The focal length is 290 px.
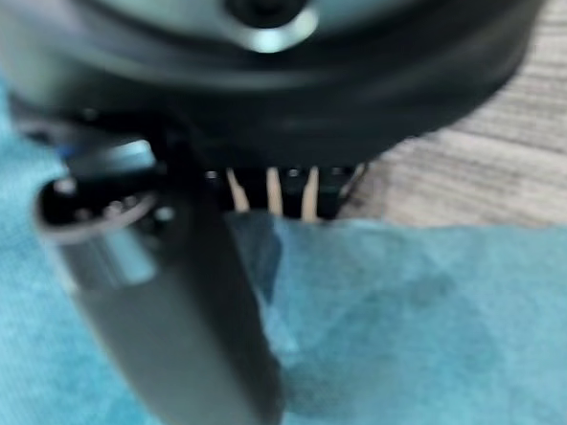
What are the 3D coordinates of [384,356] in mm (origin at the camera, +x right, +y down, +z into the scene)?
(60, 86, 170)

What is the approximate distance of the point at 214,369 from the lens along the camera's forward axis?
7.3cm

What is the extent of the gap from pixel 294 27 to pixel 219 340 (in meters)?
0.07

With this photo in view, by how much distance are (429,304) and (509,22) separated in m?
0.14

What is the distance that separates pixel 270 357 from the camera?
0.09m

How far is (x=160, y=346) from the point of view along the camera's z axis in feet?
0.22

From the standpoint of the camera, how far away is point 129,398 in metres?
0.11

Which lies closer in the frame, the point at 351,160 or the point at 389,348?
the point at 351,160

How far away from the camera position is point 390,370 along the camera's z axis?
0.444 feet

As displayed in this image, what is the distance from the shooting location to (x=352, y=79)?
4.7cm

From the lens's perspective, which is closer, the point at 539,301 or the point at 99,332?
the point at 99,332

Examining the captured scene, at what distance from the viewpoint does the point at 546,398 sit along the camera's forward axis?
15.1cm

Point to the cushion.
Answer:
(414, 310)

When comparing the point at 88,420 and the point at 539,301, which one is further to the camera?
the point at 539,301

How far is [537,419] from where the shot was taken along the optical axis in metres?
0.14

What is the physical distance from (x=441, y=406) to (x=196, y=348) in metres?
0.14

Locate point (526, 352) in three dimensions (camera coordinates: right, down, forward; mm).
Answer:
(137, 79, 158)

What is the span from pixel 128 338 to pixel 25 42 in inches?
2.23
